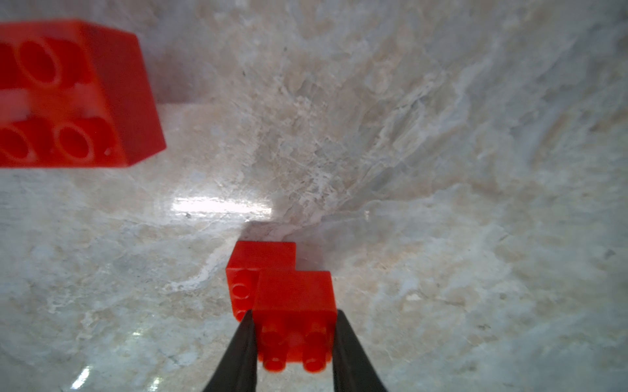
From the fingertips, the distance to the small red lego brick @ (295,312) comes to 2 centimetres.
